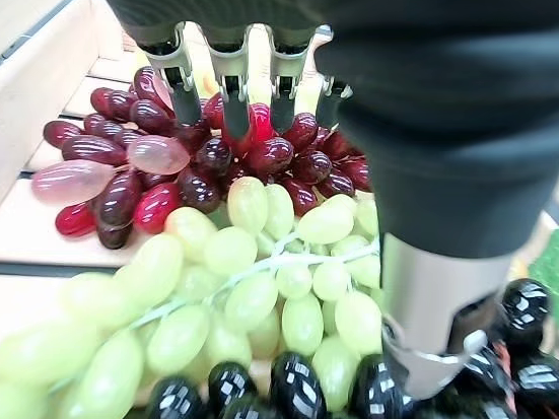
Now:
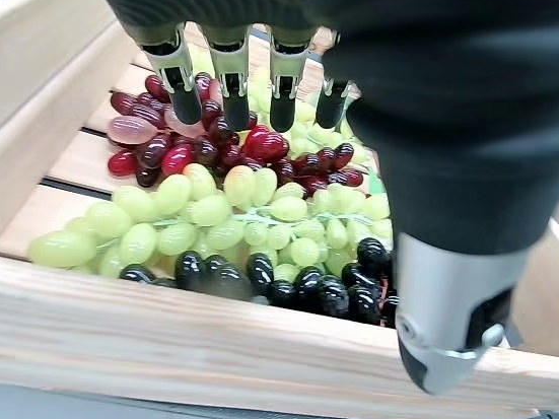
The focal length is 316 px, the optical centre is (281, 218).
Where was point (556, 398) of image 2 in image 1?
out of view
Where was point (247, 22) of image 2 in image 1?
on the gripper
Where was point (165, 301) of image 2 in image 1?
out of view
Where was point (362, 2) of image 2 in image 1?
on the gripper
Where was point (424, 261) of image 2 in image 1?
on the gripper
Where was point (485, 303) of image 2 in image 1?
on the gripper
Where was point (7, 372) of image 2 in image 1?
out of view
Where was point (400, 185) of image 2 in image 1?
on the gripper
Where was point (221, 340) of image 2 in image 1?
out of view
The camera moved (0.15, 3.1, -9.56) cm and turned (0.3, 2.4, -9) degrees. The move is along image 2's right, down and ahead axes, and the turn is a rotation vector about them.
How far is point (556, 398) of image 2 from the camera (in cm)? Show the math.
Match in image 1: out of view, so can't triangulate
Depth ≈ 18.9 cm
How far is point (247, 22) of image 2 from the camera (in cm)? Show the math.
Match in image 1: it moves with the camera, so can't triangulate
Depth ≈ 7.7 cm
